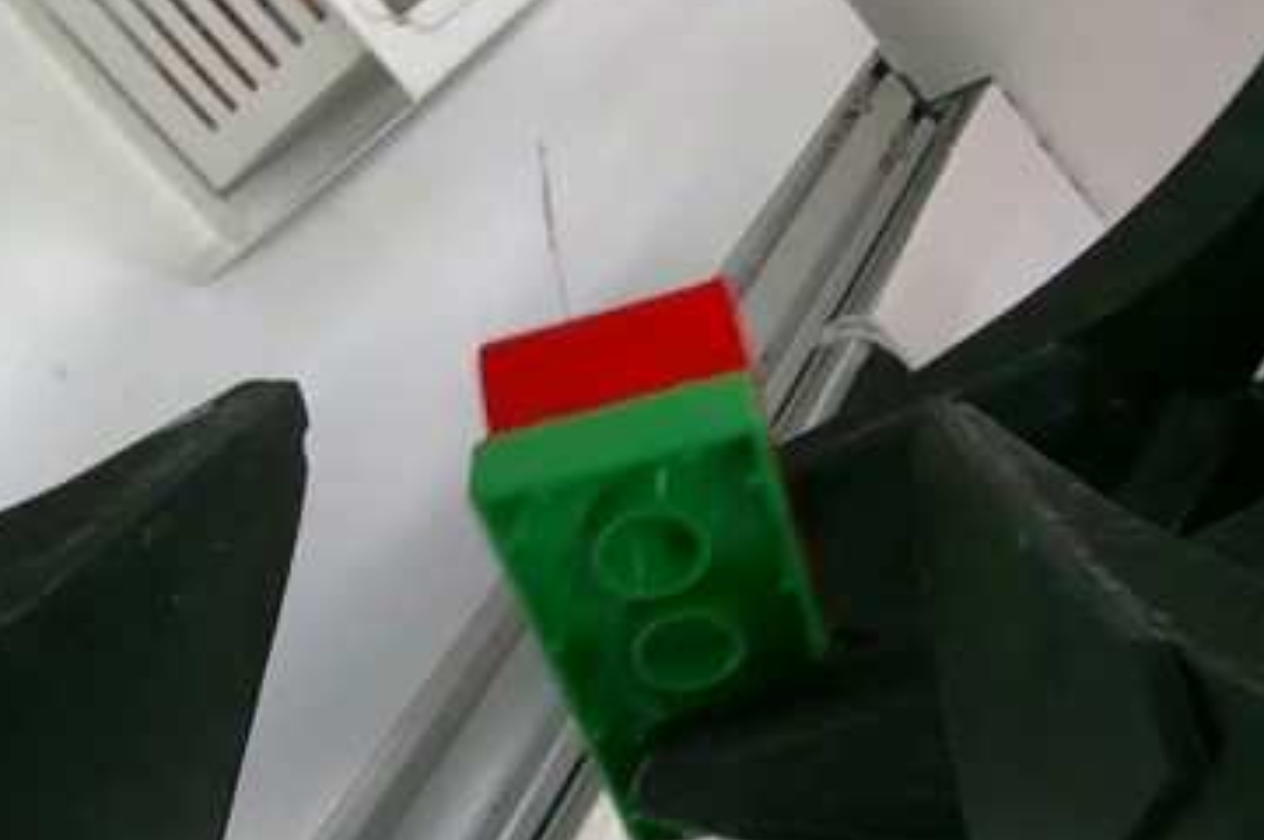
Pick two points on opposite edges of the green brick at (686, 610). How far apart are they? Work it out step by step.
Physical span ≈ 3.1 cm
Edges: (545, 650), (808, 576)
Apparent span = √((808 − 545)² + (650 − 576)²) = 273 px
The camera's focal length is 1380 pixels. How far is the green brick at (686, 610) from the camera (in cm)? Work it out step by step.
Depth = focal length × physical span ÷ apparent span = 1380 × 3.1 ÷ 273 = 15.7 cm
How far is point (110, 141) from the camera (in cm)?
39.7
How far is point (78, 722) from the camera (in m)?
0.093
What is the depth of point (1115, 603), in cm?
8.7
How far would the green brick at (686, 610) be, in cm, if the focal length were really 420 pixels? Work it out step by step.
Depth = focal length × physical span ÷ apparent span = 420 × 3.1 ÷ 273 = 4.8 cm
